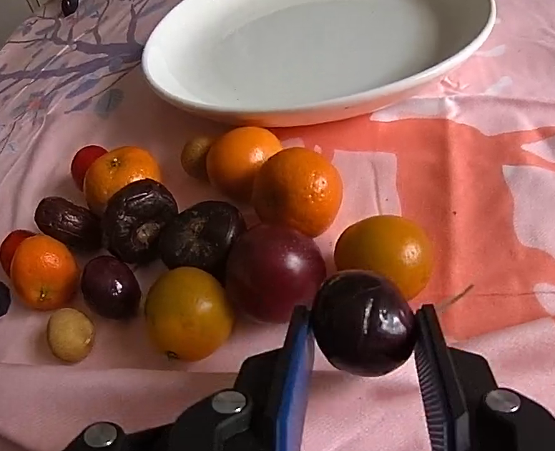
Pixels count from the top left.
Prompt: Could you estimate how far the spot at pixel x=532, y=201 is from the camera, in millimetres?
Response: around 183 millimetres

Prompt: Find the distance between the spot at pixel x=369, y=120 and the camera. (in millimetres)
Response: around 246 millimetres

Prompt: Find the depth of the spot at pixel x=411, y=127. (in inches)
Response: around 9.2 inches

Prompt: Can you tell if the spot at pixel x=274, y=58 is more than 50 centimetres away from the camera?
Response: nope

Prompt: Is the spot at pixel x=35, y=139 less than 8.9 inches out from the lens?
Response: nope

